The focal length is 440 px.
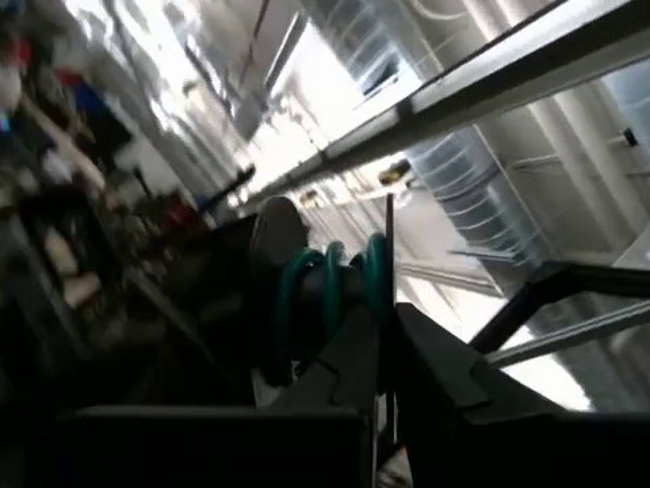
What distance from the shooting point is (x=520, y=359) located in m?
0.646

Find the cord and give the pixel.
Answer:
[333,288]

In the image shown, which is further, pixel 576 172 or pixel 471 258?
pixel 471 258

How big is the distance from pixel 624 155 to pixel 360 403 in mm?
2490

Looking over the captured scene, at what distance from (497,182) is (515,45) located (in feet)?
5.325

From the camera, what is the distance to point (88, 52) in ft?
16.657

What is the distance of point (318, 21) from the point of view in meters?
2.616

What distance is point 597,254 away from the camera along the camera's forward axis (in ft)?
8.546

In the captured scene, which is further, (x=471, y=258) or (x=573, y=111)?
(x=471, y=258)

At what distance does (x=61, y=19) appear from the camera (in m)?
4.981

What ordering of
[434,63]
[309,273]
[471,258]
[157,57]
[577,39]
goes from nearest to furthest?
[309,273], [577,39], [434,63], [471,258], [157,57]

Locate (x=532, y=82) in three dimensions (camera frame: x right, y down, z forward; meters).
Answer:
(0.586, -0.456, 1.215)

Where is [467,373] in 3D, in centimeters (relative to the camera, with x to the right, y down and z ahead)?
(2.2, 2.0, 6.8)

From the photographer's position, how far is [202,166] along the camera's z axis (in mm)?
5459

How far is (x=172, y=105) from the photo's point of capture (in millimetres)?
5342

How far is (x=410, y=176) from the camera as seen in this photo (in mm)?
3634

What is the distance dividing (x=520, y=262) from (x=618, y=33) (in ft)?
6.729

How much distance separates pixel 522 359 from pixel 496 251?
2.369m
